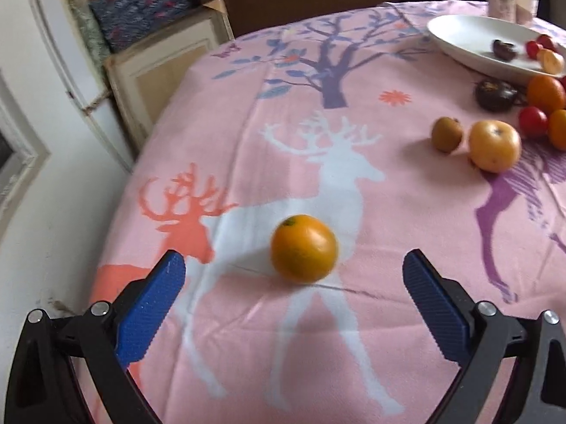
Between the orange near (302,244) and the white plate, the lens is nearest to the orange.
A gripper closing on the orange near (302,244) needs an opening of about 3.5 centimeters.
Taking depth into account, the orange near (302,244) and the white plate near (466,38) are 40.6 centimeters apart.
